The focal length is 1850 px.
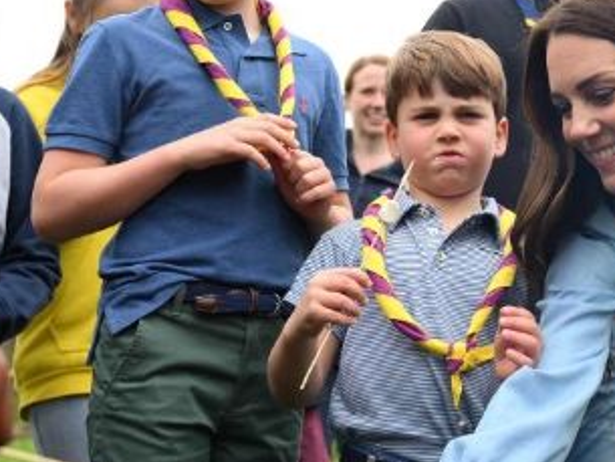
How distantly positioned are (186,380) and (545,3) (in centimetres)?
200

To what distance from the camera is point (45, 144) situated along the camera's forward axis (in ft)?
13.5

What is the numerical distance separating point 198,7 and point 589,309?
1171 mm

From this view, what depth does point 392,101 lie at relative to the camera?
4452 millimetres

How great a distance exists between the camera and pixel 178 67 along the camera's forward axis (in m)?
4.09

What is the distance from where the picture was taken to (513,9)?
207 inches

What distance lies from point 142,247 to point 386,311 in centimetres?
55

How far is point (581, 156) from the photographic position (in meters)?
3.81

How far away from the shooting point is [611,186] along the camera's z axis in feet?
11.9

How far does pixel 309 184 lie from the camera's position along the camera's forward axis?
3939 millimetres

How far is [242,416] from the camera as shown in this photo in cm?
405

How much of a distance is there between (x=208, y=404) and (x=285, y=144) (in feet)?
1.90

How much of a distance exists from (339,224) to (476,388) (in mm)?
487

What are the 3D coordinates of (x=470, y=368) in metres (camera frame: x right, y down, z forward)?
(0.36, 0.30, 4.04)

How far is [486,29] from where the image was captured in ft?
17.0

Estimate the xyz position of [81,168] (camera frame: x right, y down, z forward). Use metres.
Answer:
(-0.48, -0.13, 3.99)

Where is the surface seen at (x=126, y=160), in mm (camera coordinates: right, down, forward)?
(-397, -155, 4076)

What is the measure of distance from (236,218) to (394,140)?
660 mm
